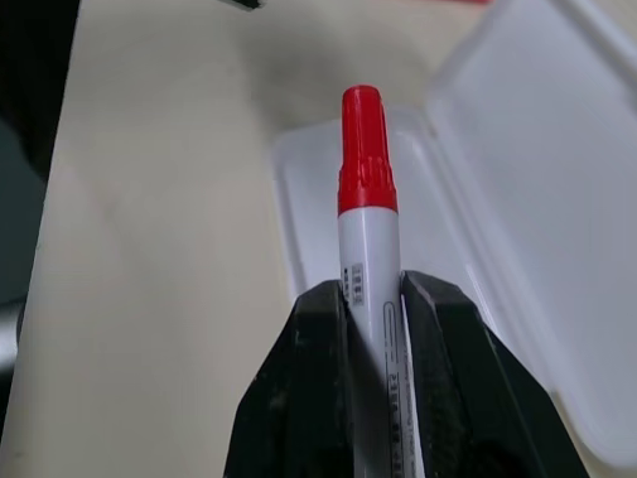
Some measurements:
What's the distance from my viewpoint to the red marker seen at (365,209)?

It's 0.102 meters away.

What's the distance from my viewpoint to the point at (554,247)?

It's 0.194 meters away.

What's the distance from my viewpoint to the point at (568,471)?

It's 0.056 meters away.

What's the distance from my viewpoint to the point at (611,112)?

It's 0.176 meters away.

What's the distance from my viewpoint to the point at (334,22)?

It's 0.343 meters away.

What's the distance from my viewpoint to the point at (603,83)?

It's 0.180 meters away.

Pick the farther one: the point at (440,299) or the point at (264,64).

Farther: the point at (264,64)

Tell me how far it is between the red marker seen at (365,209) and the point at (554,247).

They're about 0.124 meters apart.

